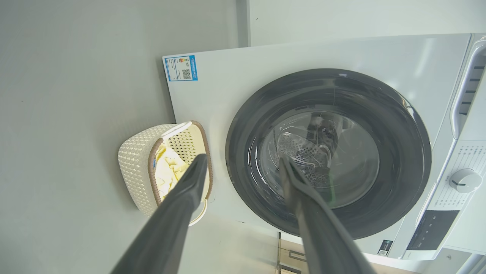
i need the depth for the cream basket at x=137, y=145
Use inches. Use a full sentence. The distance from the camera to the cream basket at x=137, y=145 is 16.3 inches.
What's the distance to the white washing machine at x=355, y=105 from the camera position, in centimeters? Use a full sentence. The white washing machine at x=355, y=105 is at a depth of 38.6 centimeters.
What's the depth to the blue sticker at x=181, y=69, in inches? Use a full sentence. Along the camera's viewing axis, the blue sticker at x=181, y=69 is 19.4 inches out.
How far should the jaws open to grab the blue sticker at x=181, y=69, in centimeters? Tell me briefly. Edge to edge, the blue sticker at x=181, y=69 spans 6.2 centimeters.
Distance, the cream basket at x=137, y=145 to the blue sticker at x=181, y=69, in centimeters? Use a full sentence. Taking depth into account, the cream basket at x=137, y=145 and the blue sticker at x=181, y=69 are 22.4 centimeters apart.
